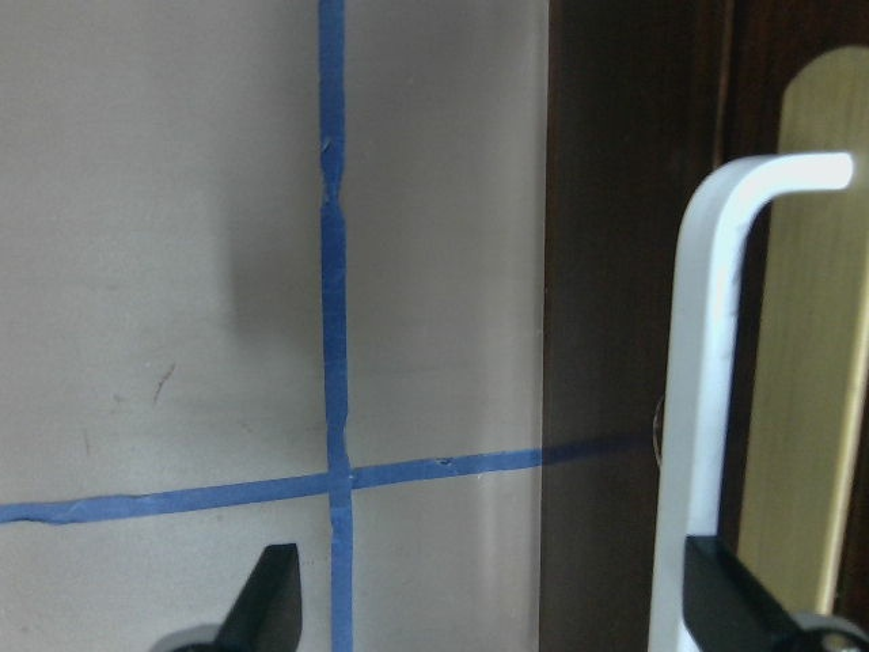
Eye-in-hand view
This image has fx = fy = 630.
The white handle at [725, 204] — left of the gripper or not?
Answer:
no
